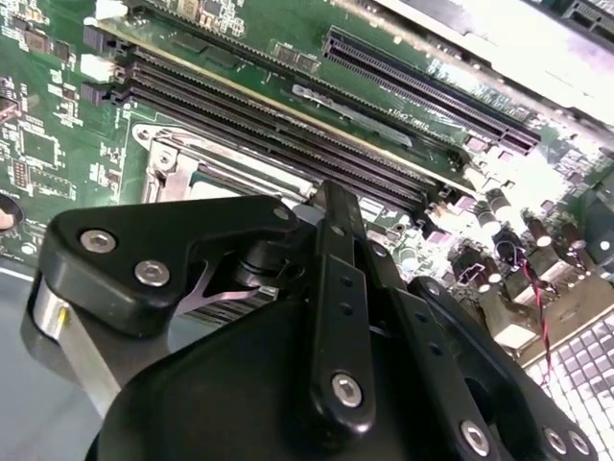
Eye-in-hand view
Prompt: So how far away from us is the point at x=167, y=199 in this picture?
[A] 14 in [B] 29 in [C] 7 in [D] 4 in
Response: C

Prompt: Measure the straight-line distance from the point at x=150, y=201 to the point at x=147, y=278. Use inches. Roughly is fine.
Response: 5 in

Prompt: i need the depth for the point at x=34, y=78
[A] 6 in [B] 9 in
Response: A

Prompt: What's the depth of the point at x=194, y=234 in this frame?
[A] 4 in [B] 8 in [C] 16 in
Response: A

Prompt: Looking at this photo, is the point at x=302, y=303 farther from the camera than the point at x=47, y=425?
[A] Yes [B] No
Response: B

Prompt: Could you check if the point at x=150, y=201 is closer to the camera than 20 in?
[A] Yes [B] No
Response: A

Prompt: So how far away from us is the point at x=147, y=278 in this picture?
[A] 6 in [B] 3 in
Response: B

